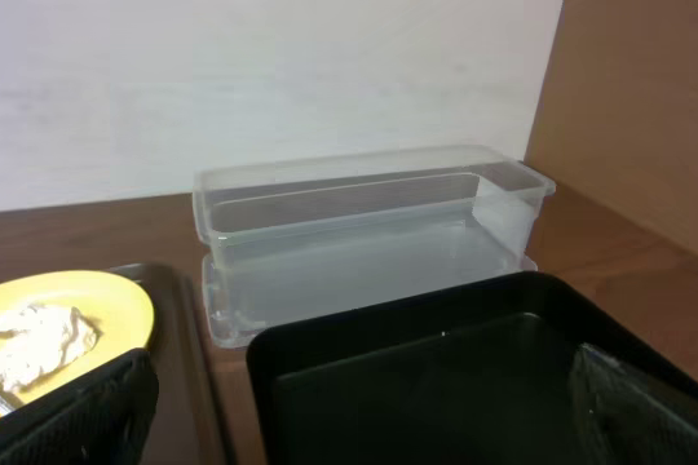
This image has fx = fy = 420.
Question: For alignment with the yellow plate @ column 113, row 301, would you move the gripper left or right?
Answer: Pretty sure it's left.

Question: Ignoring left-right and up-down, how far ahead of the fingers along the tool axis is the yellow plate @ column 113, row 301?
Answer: 23.5 cm or so.

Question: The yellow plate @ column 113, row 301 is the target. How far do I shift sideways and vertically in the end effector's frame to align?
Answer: Move the gripper 21.5 cm to the left and 13.9 cm down.

